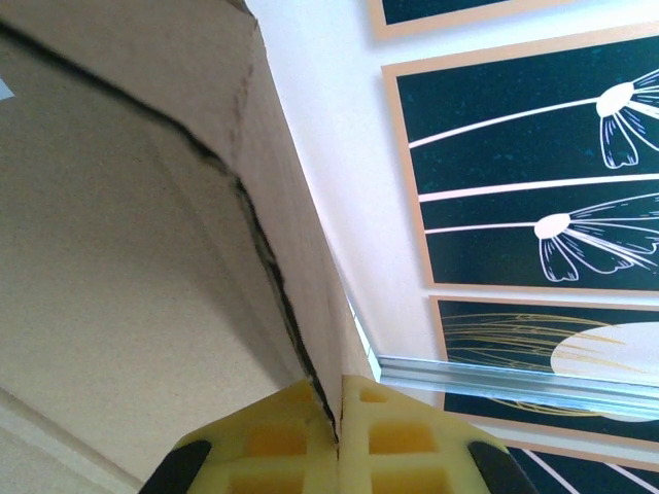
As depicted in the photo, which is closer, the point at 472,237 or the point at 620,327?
the point at 472,237

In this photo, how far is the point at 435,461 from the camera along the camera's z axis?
0.198 feet

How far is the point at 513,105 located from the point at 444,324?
0.39 m

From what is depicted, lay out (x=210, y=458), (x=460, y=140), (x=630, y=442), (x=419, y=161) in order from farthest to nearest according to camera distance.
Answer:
(x=630, y=442) → (x=419, y=161) → (x=460, y=140) → (x=210, y=458)

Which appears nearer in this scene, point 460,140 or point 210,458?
point 210,458

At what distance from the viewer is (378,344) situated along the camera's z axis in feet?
2.48

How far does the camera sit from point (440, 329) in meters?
0.66

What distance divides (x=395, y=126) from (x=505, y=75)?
0.329ft

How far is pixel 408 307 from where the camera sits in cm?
63.0

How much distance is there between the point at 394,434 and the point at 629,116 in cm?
36.7

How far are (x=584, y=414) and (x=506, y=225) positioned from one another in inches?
17.03

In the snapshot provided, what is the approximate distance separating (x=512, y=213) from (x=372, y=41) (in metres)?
0.23

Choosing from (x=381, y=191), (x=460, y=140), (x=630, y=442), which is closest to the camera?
(x=460, y=140)

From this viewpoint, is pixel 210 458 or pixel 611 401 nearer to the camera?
pixel 210 458

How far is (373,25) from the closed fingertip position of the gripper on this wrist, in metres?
0.31

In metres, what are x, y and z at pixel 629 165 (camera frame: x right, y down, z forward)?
(0.266, -0.074, 0.355)

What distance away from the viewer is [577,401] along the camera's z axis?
671mm

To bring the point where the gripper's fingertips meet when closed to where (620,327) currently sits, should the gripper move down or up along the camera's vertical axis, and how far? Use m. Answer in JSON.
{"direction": "down", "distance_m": 0.071}

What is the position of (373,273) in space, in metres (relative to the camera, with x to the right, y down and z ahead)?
(0.065, 0.034, 0.578)

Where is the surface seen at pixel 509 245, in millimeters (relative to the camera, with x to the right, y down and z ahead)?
(211, -5, 470)

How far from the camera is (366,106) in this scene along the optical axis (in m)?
0.37

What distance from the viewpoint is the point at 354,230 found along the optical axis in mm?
512

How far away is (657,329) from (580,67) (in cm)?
40.7

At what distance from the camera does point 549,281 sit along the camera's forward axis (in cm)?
50.4

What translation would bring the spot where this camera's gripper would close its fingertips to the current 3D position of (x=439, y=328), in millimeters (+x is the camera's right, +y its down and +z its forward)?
(179, 95, 566)

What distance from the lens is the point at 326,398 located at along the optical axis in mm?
76

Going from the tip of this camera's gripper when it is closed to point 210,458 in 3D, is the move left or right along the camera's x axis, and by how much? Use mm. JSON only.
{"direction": "left", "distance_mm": 19}
